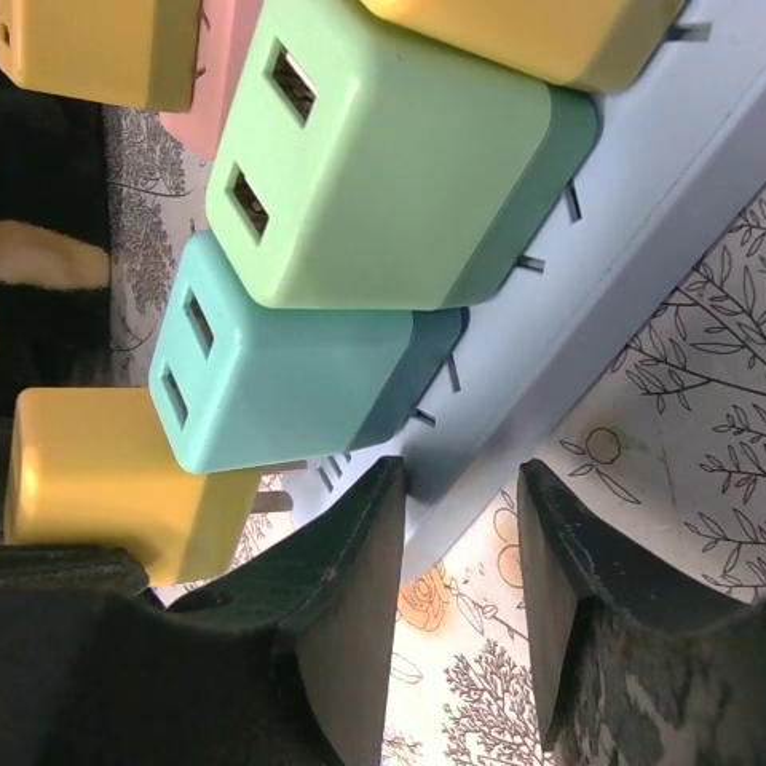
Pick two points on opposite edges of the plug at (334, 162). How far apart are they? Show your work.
Real span: about 4.9 cm
Edge pixels: (227, 118), (526, 242)
Span in pixels = sqrt((526 - 227)^2 + (242 - 118)^2) = 324 px
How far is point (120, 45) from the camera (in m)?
0.18
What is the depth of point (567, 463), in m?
0.15
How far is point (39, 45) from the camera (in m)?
0.17
